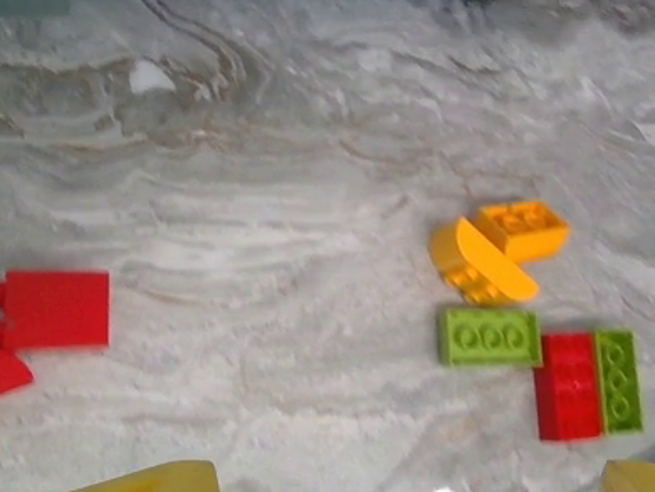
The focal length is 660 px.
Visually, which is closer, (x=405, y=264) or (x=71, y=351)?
(x=71, y=351)

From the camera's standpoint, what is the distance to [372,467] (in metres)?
0.341

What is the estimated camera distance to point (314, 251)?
0.357 m

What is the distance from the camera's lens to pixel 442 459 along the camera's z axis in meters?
0.356

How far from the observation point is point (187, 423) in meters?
0.314

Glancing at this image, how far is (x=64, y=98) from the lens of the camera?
0.327m

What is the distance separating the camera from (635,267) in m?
0.440

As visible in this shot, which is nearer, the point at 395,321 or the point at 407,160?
the point at 395,321

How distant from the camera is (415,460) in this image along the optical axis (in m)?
0.351

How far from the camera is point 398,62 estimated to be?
0.403 meters

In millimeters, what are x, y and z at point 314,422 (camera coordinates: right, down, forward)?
(-6, 89, 336)

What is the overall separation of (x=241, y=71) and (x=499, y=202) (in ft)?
0.572

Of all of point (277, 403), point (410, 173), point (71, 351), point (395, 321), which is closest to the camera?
point (71, 351)

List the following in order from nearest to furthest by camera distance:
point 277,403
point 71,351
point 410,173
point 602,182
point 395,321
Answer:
point 71,351, point 277,403, point 395,321, point 410,173, point 602,182

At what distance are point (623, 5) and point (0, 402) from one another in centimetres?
49.3

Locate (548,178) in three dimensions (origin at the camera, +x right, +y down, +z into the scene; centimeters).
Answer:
(14.8, -4.5, 42.8)

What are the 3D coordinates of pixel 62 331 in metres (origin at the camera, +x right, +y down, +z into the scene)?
(-0.105, 0.034, 0.276)

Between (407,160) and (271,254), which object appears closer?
(271,254)

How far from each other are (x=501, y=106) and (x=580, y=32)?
0.352ft

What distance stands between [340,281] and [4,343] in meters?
0.160

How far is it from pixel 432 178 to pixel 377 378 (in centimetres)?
12.4

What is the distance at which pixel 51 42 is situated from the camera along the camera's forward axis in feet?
1.086

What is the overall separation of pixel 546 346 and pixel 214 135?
224 millimetres
